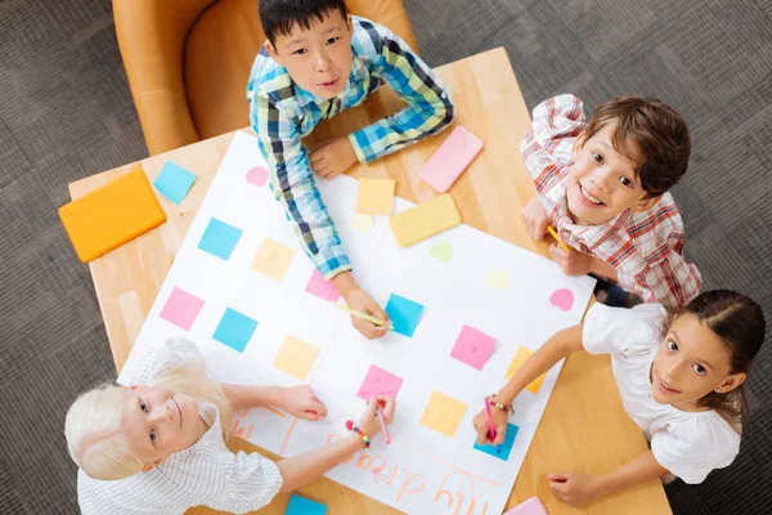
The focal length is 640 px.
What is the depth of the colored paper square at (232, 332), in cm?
110.7
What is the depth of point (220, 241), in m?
1.141
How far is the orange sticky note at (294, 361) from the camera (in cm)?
109.1
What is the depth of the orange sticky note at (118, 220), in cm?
114.6
